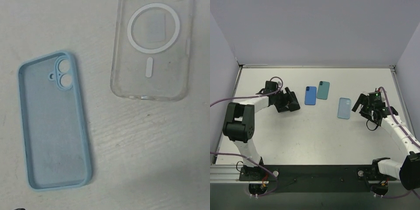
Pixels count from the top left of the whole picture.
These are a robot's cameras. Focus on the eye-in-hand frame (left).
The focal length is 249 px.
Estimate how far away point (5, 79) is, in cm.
28.8
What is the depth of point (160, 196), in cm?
23.6
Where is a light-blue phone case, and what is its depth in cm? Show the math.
Position in the image: (55, 120)
Opposite edges: (47, 55), (61, 187)
Apparent size = √((61 − 47)² + (187 − 55)²) = 133 px
Physical size ≈ 14.4 cm
Distance from the camera = focal length × physical size ÷ apparent size = 249 × 14.4 ÷ 133 = 27.0 cm
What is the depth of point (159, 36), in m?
0.229
